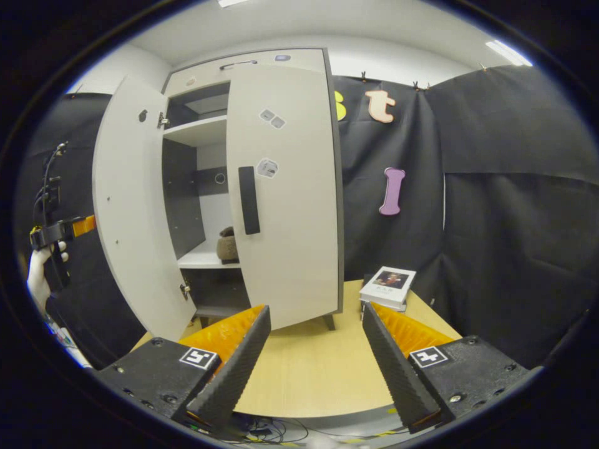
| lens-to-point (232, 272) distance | 80.0 cm |
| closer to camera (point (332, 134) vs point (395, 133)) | Point (332, 134) |
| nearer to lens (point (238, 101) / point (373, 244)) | Point (238, 101) |
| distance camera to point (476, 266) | 73.9 cm |
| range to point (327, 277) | 51.8 cm |
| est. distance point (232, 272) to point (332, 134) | 70.6 cm |
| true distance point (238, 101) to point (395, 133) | 94.4 cm |
